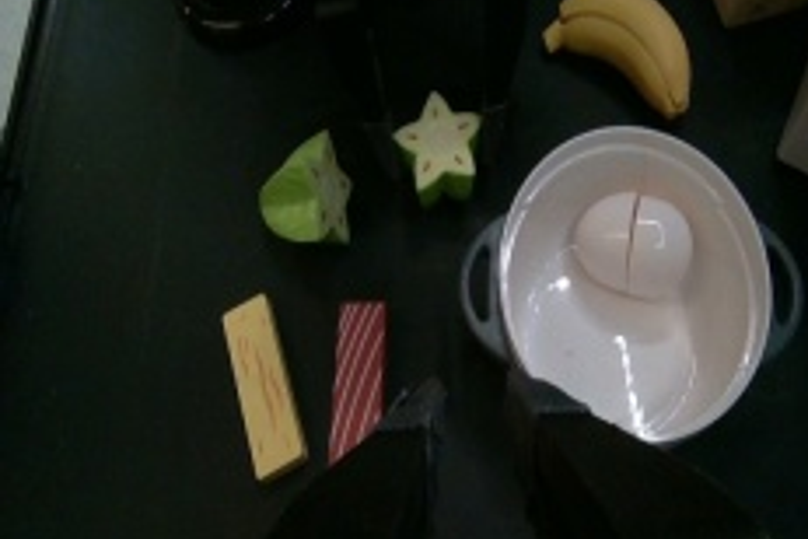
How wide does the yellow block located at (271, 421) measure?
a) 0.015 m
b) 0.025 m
b
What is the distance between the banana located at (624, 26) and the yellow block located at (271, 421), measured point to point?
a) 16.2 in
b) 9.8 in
b
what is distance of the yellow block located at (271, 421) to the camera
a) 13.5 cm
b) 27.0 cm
b
